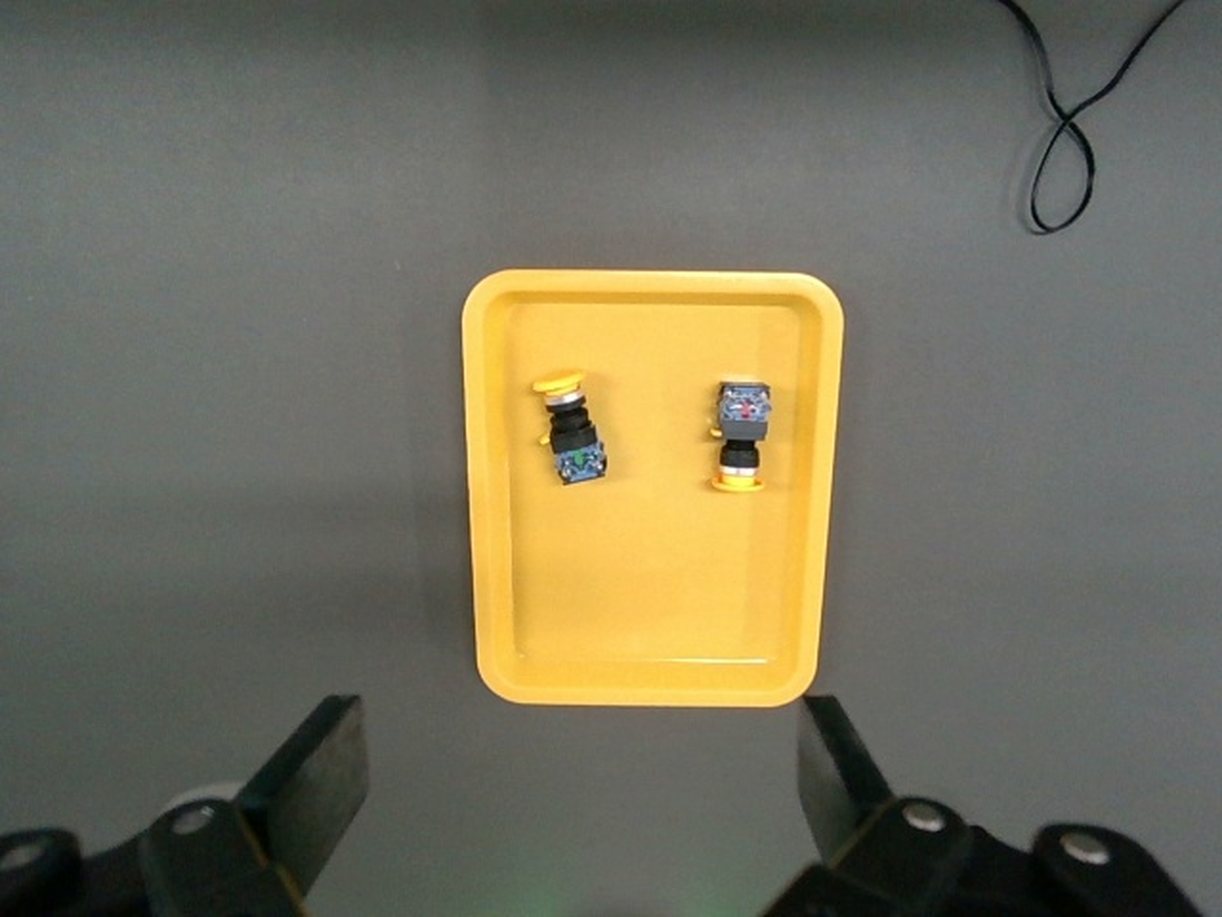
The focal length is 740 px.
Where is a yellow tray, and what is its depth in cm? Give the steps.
Location: (642, 583)
Edges: (647, 704), (652, 272)
Span in the image = sqrt((652 - 647)^2 + (704 - 272)^2) = 432 px
True span: about 33.3 cm
Depth = focal length * true span / span in the image = 740 * 33.3 / 432 = 57.0 cm
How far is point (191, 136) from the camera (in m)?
0.52
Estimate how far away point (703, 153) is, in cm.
51.3
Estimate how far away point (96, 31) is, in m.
0.50
